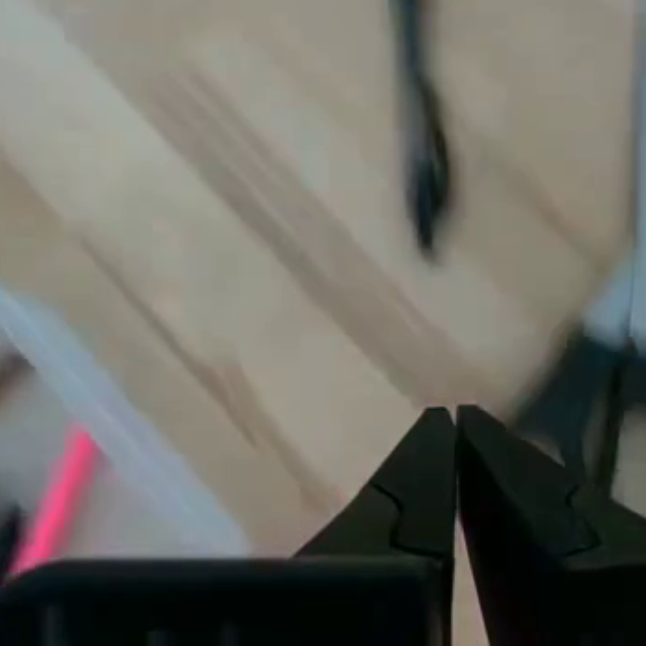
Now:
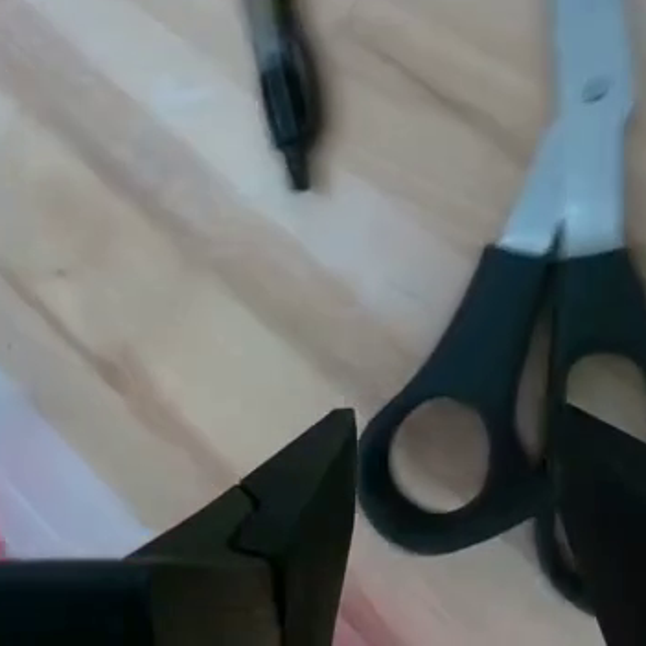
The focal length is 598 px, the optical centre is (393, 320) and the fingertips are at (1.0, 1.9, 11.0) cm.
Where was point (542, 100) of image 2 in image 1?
[623, 228]
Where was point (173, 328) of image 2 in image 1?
[284, 351]
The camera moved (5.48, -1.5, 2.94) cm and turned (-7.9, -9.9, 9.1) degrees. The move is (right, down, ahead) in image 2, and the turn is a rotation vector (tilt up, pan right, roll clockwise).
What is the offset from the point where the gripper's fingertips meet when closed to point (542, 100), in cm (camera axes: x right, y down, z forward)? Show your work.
Same point in image 1: (623, 228)
Lens distortion: small
Without the rotation = (623, 228) rotated by (7.9, 9.9, -9.1) degrees = (735, 80)
Parallax in x = 735 - 542 = 193 px
Pixels from centre = 735 - 393 = 342 px
Depth = (focal length * move right - pixels from centre * move ahead) / parallax = (598 * 5.48 - 342 * 2.94) / 193 = (3277.04 - 1005.48) / 193 = 2271.56 / 193 = 11.8 cm
Right of the camera = (x - centre x) * depth / focal length = (542 - 393) * 11.8 / 598 = 2.9 cm
Down from the camera = (y - centre y) * depth / focal length = (100 - 320) * 11.8 / 598 = -4.3 cm
From the fingertips = (right, down, depth) - fingertips = (2.9, -4.3, 11.8) - (1.0, 1.9, 11.0) = (1.9, -6.2, 0.8) cm
Would closing now pinch that exact spot? no
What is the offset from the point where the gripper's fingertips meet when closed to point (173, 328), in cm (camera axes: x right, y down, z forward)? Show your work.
Same point in image 1: (284, 351)
Lens distortion: small
Without the rotation = (284, 351) rotated by (7.9, 9.9, -9.1) degrees = (388, 277)
Parallax in x = 388 - 173 = 215 px
Pixels from centre = 388 - 393 = -5 px
Depth = (focal length * move right - pixels from centre * move ahead) / parallax = (598 * 5.48 - (-5) * 2.94) / 215 = (3277.04 - (-14.7)) / 215 = 3291.74 / 215 = 15.3 cm
Right of the camera = (x - centre x) * depth / focal length = (173 - 393) * 15.3 / 598 = -5.6 cm
Down from the camera = (y - centre y) * depth / focal length = (328 - 320) * 15.3 / 598 = 0.2 cm
From the fingertips = (right, down, depth) - fingertips = (-5.6, 0.2, 15.3) - (1.0, 1.9, 11.0) = (-6.6, -1.7, 4.3) cm
Would closing now pinch that exact spot? no
